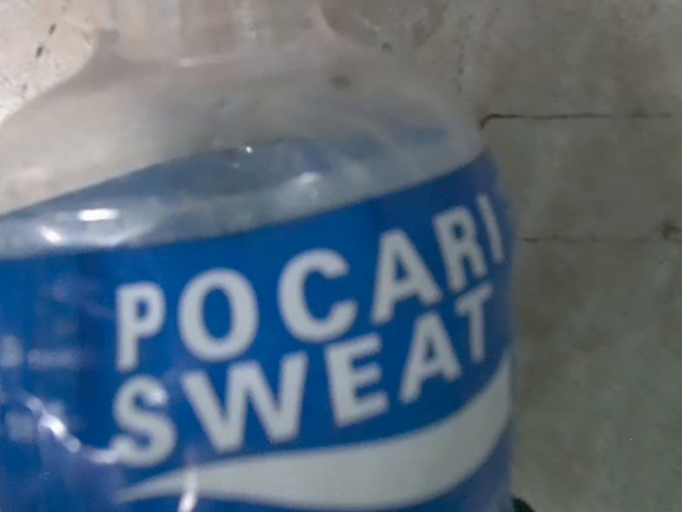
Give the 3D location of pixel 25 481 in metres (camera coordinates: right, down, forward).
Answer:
(-0.028, 0.018, 0.058)

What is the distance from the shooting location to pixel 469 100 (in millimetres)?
103

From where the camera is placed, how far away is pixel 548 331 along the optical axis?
0.112 metres

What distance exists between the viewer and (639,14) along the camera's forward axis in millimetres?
97

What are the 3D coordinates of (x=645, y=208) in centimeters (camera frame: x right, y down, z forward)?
(4.5, -0.8, 10.6)

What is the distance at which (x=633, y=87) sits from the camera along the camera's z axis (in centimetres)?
10.0

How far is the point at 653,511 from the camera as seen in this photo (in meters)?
0.120

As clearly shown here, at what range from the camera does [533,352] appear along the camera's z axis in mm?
114

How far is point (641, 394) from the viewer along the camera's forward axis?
114 millimetres

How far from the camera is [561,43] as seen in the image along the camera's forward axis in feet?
0.326

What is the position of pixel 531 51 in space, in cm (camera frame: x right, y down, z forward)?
(2.8, -2.9, 10.0)

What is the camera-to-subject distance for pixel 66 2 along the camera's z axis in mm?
102
